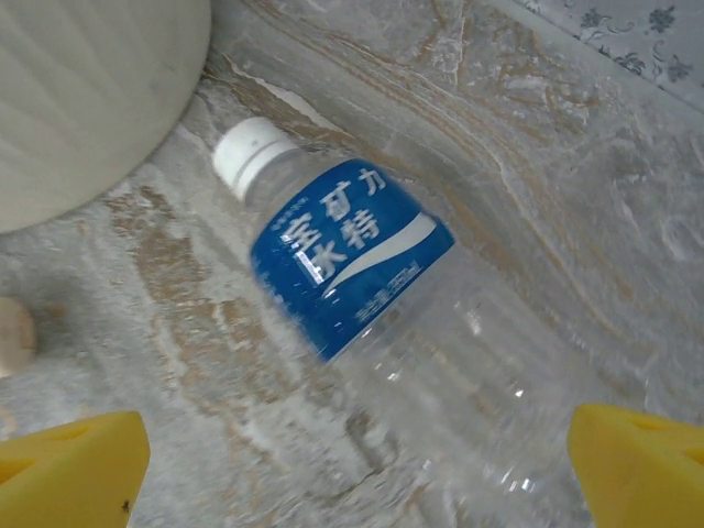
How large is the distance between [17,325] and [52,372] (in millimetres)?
25

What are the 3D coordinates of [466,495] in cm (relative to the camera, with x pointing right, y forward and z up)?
(4.7, 17.7, -9.6)

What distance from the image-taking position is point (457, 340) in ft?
0.624

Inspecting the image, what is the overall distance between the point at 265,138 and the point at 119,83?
64 mm

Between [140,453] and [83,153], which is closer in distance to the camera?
[140,453]

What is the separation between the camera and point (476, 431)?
0.599 feet

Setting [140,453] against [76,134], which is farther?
[76,134]

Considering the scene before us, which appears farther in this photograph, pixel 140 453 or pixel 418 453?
pixel 418 453

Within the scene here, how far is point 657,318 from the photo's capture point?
0.194m

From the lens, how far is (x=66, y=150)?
6.46 inches

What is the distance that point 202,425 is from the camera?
7.14 inches

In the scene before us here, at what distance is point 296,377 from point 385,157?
11.0cm

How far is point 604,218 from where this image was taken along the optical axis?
0.203 m

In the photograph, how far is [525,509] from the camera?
0.176 metres

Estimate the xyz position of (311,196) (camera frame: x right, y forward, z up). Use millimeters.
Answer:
(-13, 138, 22)

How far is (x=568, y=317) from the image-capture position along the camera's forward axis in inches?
7.60

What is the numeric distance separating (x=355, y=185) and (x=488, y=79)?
0.404 ft
